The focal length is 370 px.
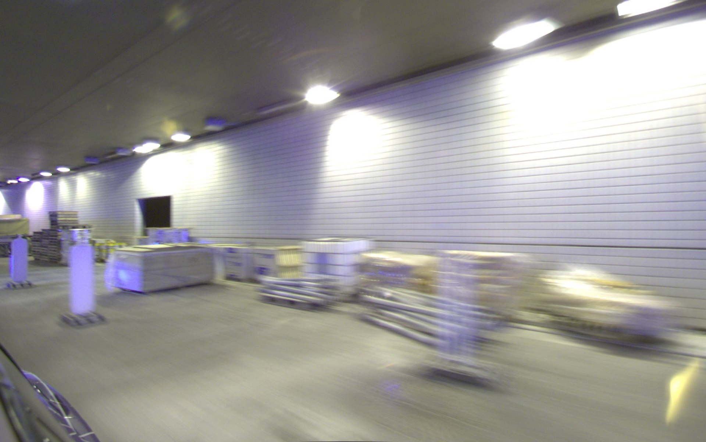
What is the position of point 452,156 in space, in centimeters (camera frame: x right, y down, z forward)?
(198, -116, 694)

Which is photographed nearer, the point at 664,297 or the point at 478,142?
the point at 664,297

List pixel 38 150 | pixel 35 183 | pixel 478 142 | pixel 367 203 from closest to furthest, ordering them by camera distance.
pixel 478 142
pixel 367 203
pixel 38 150
pixel 35 183

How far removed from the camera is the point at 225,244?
1133cm

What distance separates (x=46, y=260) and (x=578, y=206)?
1927cm

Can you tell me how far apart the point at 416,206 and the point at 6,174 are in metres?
24.6

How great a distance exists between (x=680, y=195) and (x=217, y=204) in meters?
11.1

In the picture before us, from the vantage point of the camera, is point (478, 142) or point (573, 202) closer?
point (573, 202)

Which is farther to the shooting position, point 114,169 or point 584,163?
point 114,169

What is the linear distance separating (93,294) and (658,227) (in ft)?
34.2

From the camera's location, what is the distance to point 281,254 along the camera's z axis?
8.72 m

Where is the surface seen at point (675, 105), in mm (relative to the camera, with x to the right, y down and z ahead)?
(4415, -1486, 4940)

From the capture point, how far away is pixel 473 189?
6655 millimetres

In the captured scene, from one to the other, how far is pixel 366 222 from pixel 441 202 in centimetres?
182

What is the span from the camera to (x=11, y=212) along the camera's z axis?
84.0 feet

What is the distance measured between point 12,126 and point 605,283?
15137mm

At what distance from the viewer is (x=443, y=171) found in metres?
7.04

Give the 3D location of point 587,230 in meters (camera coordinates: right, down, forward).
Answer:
(3.66, 0.16, 5.59)

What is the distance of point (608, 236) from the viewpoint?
5.43m

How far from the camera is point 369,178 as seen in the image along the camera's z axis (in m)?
8.13

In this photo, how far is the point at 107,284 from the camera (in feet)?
31.3

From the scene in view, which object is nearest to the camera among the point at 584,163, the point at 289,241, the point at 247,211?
the point at 584,163

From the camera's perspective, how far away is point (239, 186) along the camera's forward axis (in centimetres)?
1106
